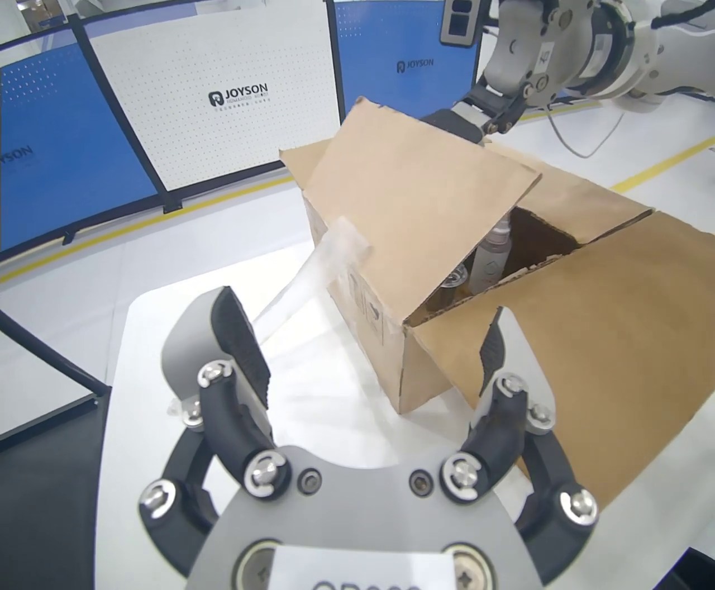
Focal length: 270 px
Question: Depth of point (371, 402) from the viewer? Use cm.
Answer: approx. 30.3 cm

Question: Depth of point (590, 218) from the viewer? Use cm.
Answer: approx. 24.3 cm

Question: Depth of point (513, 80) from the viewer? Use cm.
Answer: approx. 17.7 cm

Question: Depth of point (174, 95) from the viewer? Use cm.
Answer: approx. 165.2 cm

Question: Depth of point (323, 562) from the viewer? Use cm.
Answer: approx. 4.5 cm

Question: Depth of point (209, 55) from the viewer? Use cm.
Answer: approx. 161.1 cm

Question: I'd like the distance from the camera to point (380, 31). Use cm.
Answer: approx. 197.2 cm

